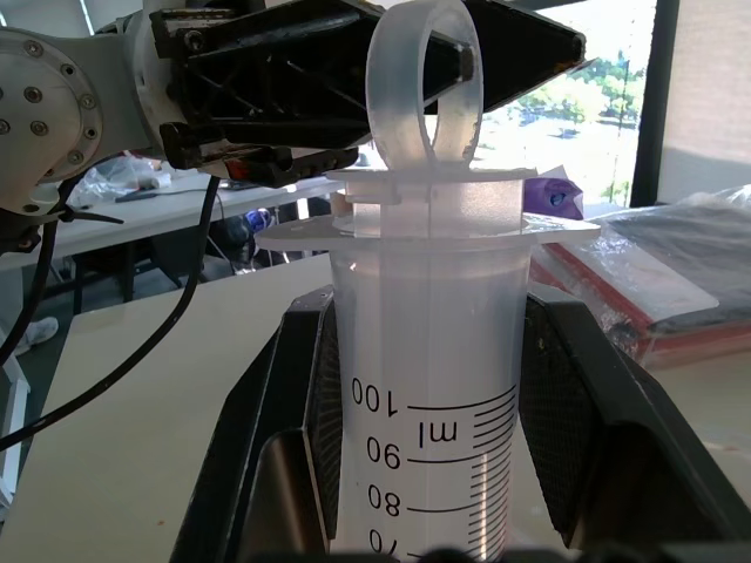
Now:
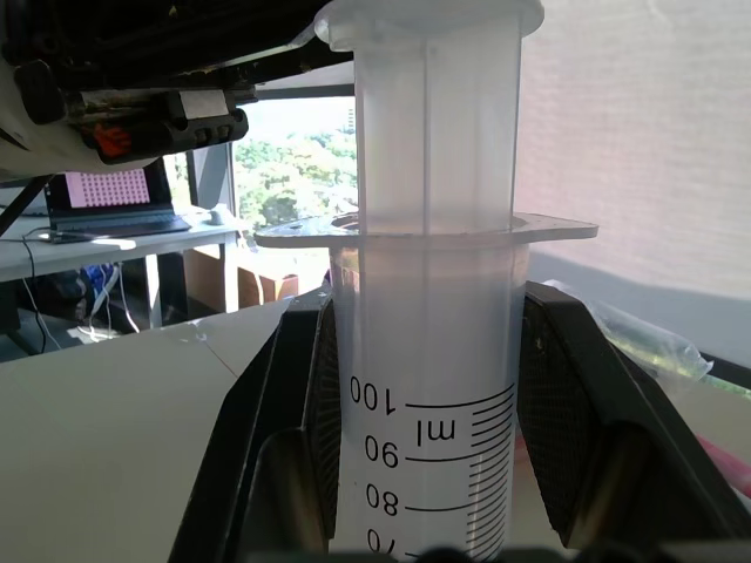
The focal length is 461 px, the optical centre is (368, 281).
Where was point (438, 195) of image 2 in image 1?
moved
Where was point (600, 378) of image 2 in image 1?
on the gripper
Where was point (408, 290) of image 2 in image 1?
moved
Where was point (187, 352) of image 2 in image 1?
hidden
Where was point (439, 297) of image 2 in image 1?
moved
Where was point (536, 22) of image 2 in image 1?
out of view
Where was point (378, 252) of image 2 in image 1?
moved
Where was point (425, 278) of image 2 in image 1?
moved
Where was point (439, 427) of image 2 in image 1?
moved
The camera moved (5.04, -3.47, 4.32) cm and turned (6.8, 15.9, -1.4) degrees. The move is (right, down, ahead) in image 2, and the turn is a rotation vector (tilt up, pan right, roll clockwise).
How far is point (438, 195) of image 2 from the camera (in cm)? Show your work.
Match in image 1: it moved, so can't triangulate
Depth by eye ≈ 7.5 cm
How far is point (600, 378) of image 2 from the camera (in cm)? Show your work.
Match in image 1: it moves with the camera, so can't triangulate
Depth by eye ≈ 6.3 cm
